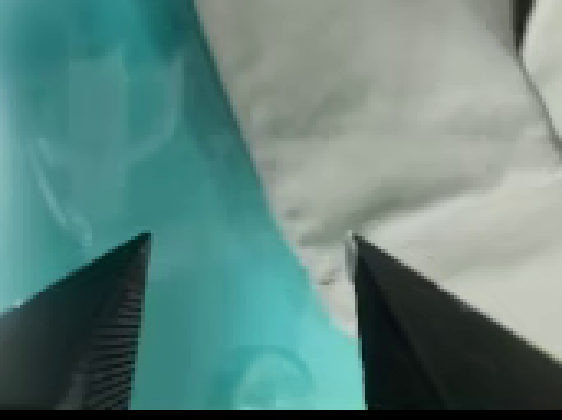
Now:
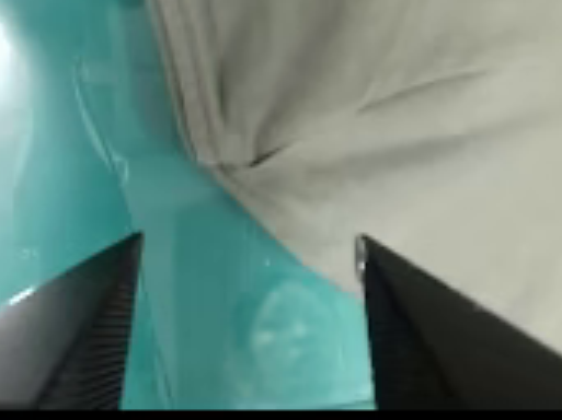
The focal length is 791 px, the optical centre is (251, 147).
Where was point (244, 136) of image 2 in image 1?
moved
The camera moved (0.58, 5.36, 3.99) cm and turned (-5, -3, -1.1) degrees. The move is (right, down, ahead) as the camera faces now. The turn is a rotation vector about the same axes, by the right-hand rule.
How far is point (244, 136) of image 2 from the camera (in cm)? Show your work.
Same point in image 1: it moved, so can't triangulate
Estimated depth ≈ 25.1 cm
